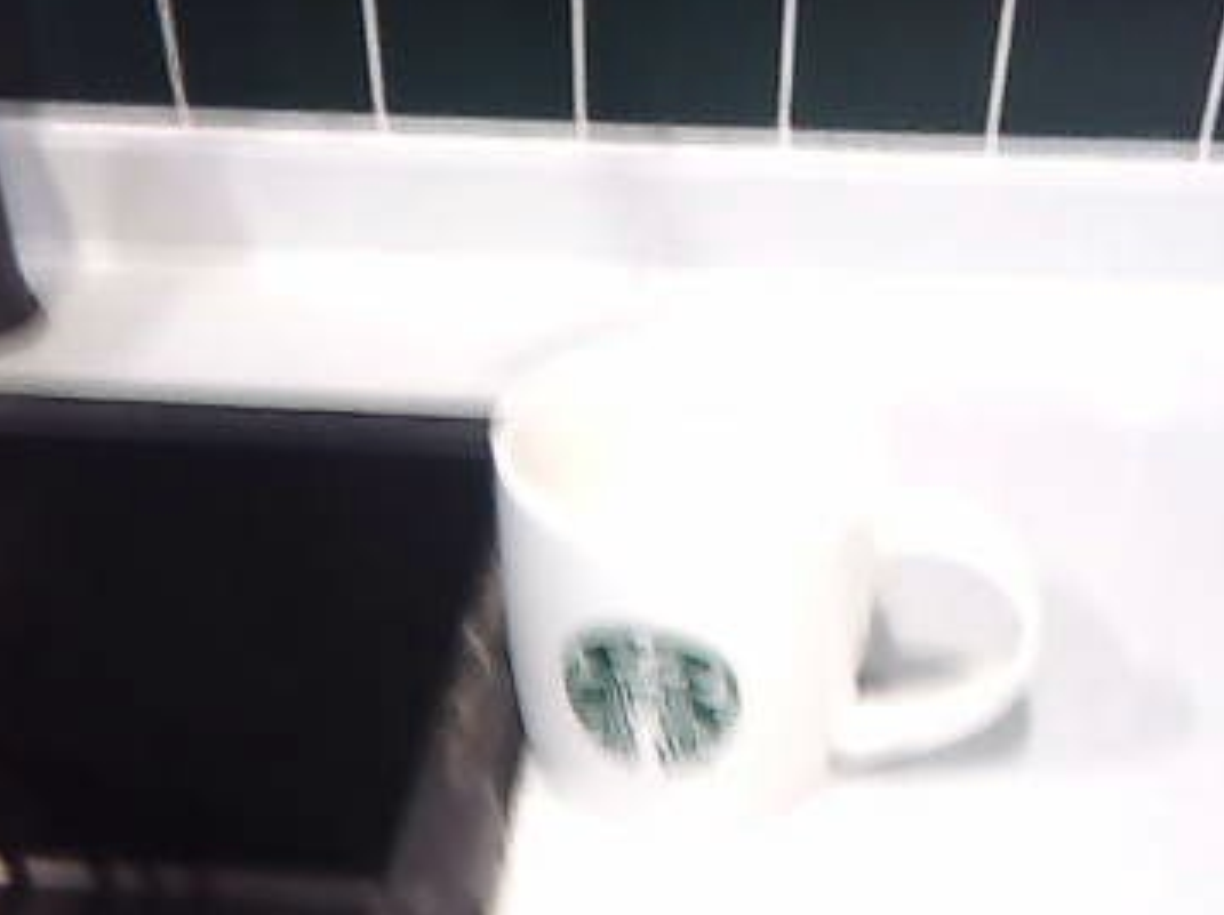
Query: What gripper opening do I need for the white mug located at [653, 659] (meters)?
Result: That'd be about 0.114 meters.
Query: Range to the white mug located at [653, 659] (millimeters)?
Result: The depth is 328 millimeters.
